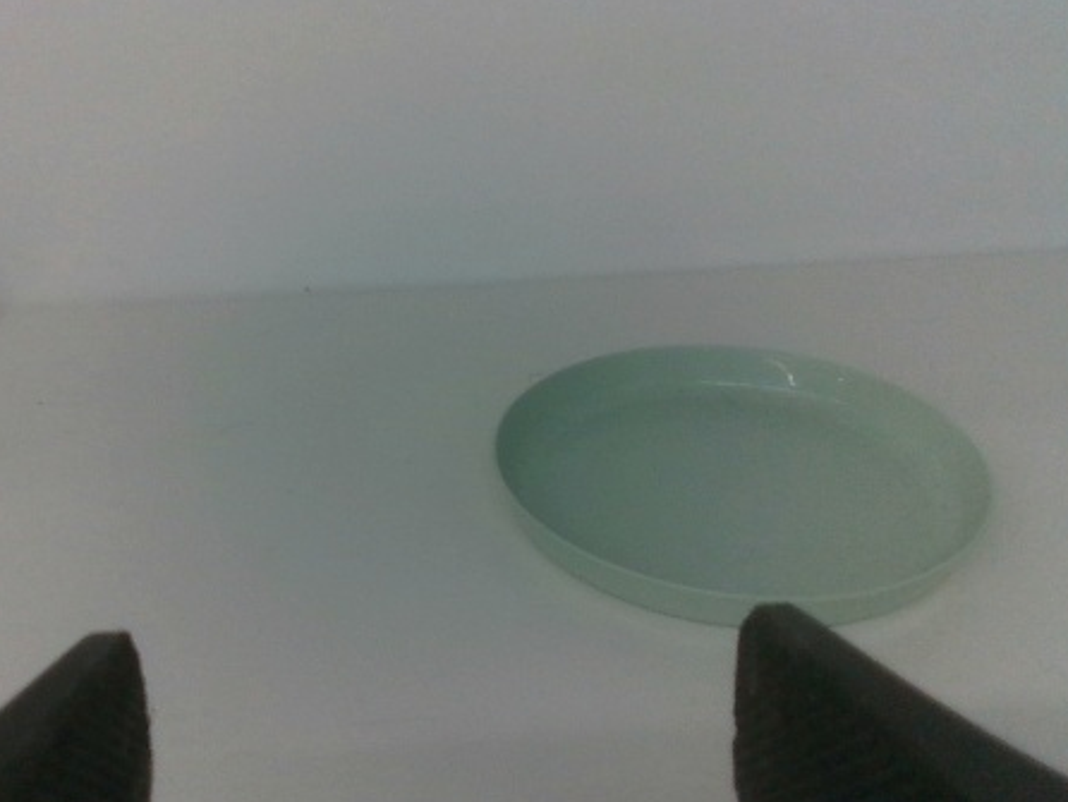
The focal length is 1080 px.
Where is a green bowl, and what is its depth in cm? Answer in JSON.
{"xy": [743, 475], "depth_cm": 43.8}
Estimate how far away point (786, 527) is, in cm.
40.5
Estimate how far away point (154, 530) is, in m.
0.428
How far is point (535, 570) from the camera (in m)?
0.393
